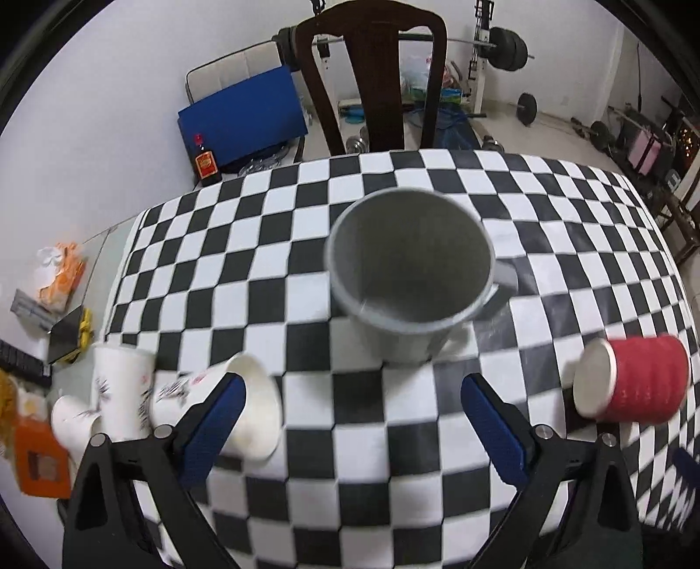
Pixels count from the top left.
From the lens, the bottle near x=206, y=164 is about 78 cm away.
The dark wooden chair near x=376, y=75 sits 56 cm from the camera.
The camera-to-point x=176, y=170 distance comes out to 75 cm.
